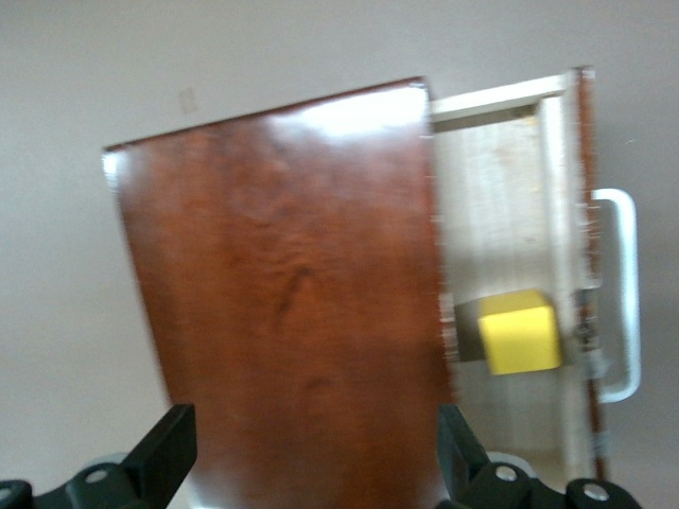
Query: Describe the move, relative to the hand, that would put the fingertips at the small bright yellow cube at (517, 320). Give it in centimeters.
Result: Right: 14.6 centimeters; up: 0.0 centimeters; forward: 15.7 centimeters.
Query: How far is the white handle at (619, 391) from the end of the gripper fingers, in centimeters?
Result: Around 28.8 centimeters.
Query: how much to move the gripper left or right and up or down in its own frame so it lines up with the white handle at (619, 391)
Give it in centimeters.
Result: Right: 23.2 centimeters; down: 5.9 centimeters.
